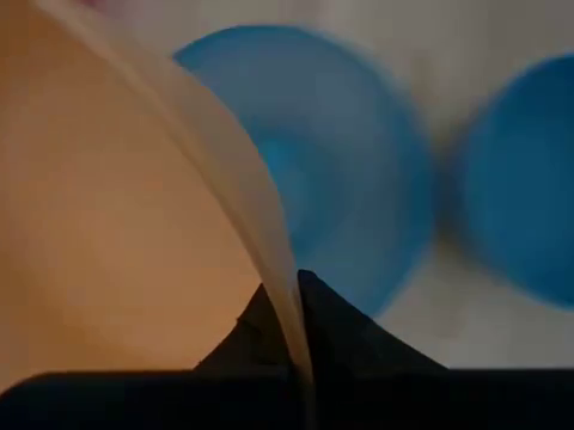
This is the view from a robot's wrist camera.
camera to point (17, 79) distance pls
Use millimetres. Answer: 115mm
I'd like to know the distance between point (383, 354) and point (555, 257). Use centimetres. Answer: 27.1cm
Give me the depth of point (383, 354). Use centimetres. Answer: 6.2cm
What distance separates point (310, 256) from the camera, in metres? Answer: 0.269m
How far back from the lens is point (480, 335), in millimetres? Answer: 298mm
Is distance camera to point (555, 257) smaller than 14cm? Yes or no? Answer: no
